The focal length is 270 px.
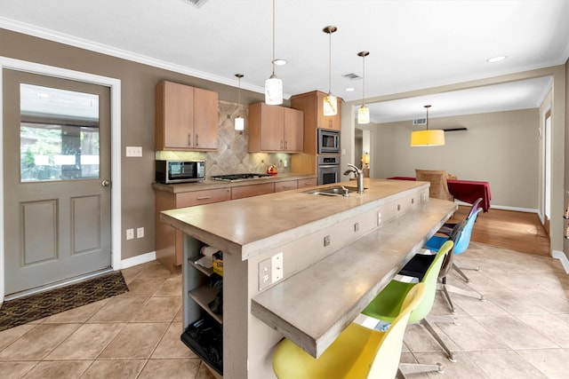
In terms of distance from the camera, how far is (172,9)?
2.22 m

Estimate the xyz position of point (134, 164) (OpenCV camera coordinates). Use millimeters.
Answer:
(-1739, -289, 3188)

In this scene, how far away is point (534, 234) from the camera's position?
14.7ft

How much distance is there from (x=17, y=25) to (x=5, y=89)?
1.85 feet

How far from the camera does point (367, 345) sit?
1127mm

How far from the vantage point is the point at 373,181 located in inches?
134

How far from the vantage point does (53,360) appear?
1.71 metres

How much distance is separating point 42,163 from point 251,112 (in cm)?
269

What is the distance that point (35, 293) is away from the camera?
2564 mm

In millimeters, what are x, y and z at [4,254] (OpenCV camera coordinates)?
(-2463, 570, 2410)

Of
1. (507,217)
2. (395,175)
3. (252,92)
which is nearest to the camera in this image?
(252,92)

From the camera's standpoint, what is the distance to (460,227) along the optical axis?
202 centimetres

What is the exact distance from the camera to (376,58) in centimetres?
326

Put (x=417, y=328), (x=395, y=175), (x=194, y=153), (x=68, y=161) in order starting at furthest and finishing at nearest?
(x=395, y=175)
(x=194, y=153)
(x=68, y=161)
(x=417, y=328)

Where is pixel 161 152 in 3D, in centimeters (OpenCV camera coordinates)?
(-152, -46, 339)

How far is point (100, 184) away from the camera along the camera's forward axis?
9.84 ft

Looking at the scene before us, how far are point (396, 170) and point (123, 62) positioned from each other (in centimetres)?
780

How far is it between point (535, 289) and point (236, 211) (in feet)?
9.83

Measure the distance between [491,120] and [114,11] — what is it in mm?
8121

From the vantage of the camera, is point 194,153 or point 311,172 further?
point 311,172

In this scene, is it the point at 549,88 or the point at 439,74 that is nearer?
the point at 439,74

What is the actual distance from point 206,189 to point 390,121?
283 inches

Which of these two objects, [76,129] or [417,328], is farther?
[76,129]
